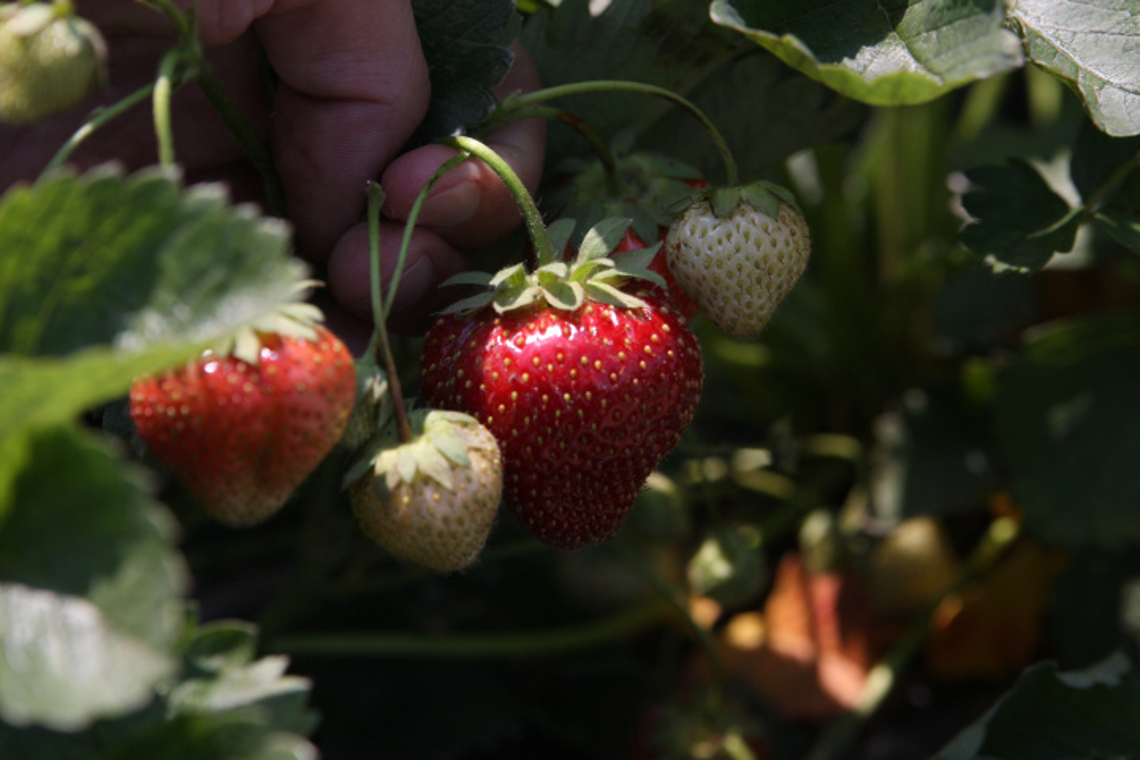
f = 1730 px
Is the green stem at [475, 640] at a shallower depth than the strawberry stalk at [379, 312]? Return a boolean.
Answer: False
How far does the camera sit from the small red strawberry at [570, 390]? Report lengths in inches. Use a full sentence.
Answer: The range from the camera to the small red strawberry at [570, 390] is 8 inches.
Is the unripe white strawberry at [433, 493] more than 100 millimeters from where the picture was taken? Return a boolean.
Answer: True
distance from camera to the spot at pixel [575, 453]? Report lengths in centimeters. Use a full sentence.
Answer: The spot at pixel [575, 453] has a depth from the camera of 21 centimeters.
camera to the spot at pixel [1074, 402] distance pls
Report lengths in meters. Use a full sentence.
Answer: The z-distance from the camera to the spot at pixel [1074, 402] is 0.32 meters.
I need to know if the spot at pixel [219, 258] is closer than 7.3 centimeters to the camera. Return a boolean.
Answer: False
